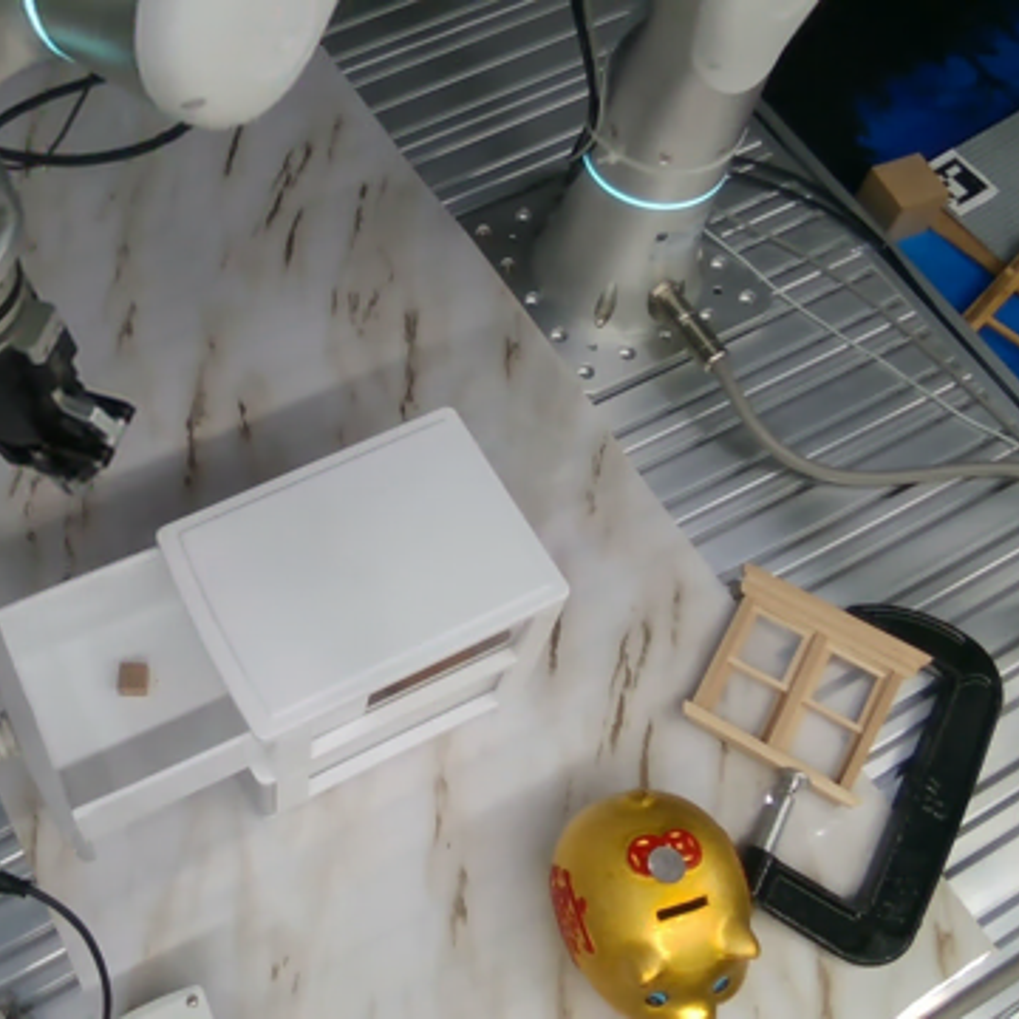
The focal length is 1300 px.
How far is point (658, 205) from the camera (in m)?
1.075
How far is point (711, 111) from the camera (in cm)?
98.4
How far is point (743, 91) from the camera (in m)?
0.978
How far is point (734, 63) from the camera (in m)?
0.937
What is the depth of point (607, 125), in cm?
104.4
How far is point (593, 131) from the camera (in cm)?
107.1
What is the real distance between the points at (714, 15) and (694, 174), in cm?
17.5
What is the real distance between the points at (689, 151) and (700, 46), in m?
0.111
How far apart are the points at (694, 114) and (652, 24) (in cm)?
7.7
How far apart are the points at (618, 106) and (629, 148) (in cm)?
3.6
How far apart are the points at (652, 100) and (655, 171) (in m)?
0.068
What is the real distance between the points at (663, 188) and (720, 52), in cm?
15.0
